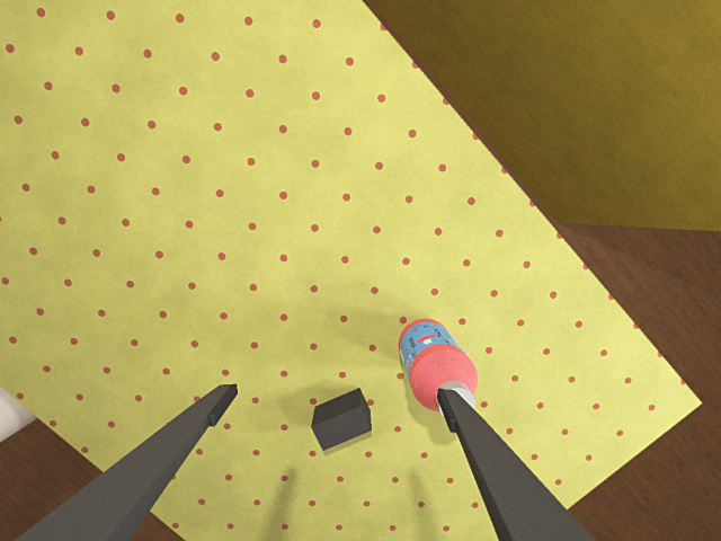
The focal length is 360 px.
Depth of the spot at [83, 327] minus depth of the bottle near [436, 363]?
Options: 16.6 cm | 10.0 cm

10.0 cm

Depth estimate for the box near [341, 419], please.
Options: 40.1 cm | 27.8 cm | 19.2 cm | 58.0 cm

40.1 cm

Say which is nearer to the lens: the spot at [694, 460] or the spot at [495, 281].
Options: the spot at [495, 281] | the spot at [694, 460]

the spot at [495, 281]

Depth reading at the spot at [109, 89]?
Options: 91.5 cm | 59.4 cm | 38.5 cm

38.5 cm

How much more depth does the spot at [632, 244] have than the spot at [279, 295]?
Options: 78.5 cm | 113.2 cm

78.5 cm

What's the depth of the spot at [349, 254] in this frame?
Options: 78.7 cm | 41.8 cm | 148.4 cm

41.8 cm

